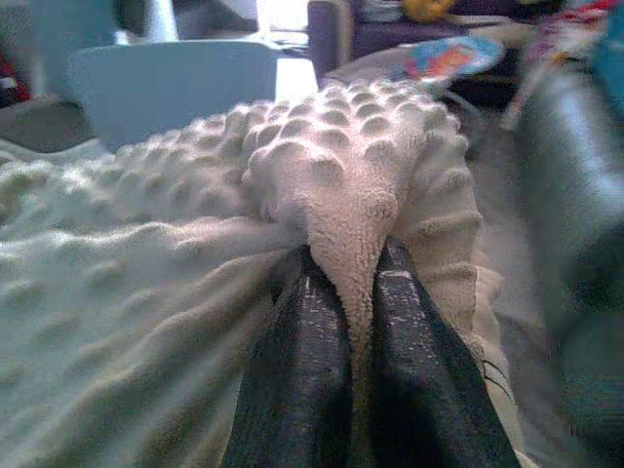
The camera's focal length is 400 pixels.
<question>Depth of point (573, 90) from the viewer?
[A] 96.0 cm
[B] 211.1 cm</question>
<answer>A</answer>
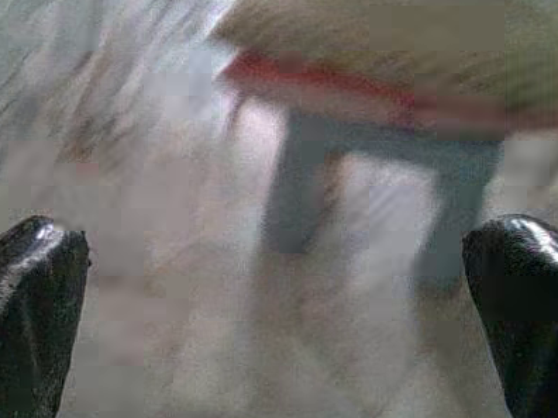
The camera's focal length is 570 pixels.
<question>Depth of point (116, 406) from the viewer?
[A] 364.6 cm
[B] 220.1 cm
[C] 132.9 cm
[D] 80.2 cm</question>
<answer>D</answer>
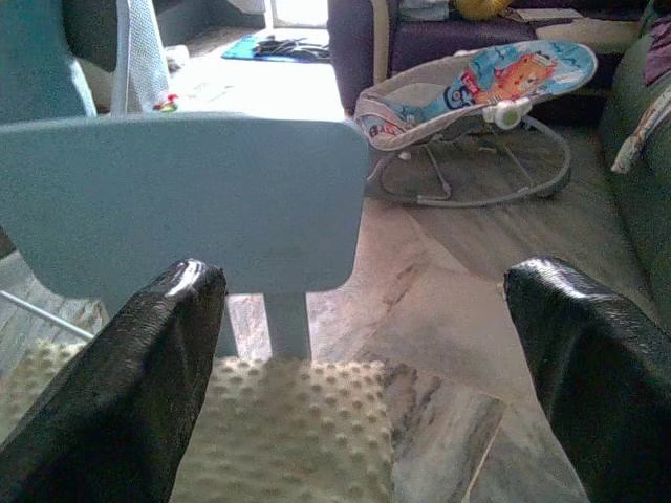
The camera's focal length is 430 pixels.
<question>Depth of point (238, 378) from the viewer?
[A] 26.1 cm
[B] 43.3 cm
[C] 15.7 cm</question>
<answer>B</answer>
